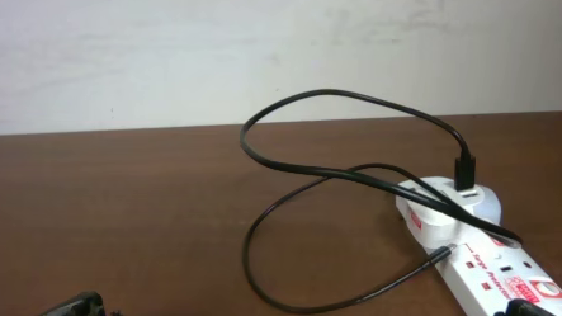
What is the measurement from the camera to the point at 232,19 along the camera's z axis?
573 mm

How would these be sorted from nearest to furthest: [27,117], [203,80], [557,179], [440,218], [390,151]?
[440,218] < [557,179] < [390,151] < [203,80] < [27,117]

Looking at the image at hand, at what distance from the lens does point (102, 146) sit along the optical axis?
0.62 m

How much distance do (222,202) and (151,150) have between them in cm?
19.3

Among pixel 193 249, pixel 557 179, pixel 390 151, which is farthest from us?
pixel 390 151

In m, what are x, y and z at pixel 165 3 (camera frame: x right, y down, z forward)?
(-0.156, -0.211, 0.574)

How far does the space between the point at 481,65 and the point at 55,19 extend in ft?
1.98

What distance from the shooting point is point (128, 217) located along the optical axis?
45.0cm

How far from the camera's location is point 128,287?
354 millimetres

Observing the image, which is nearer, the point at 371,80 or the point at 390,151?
the point at 390,151

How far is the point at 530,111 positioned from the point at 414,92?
17.5cm

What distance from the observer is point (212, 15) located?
0.57 m

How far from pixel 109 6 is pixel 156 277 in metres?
0.41

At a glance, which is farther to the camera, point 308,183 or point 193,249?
point 308,183

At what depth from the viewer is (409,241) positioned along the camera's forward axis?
1.193ft

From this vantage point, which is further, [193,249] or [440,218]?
[193,249]

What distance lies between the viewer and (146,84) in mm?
632

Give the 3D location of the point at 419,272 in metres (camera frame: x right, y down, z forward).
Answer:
(0.111, 0.092, 0.322)

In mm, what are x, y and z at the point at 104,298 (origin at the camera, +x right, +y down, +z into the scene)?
(-145, 116, 346)

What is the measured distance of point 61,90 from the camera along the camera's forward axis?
653 millimetres

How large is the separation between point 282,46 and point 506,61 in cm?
31.3

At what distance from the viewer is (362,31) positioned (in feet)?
1.83

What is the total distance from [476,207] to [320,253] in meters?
0.14
